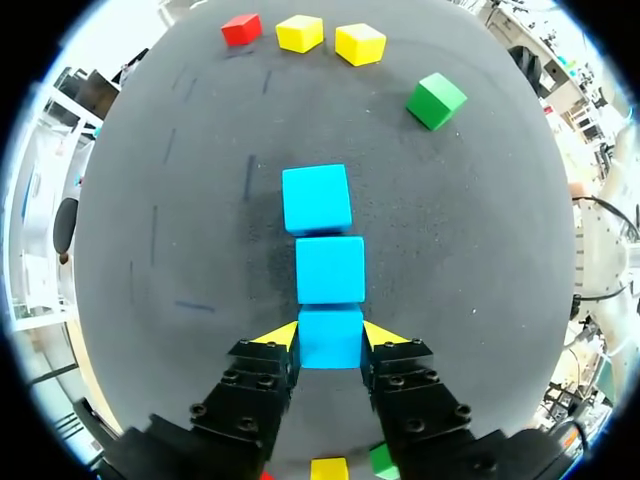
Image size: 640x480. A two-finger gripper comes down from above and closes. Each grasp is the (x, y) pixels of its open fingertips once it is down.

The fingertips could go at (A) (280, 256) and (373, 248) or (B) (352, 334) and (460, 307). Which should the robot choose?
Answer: A

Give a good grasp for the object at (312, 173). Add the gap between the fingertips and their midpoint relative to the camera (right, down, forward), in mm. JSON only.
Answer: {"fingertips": [[274, 245], [374, 228]], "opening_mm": 56, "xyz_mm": [-3, -4, 114]}

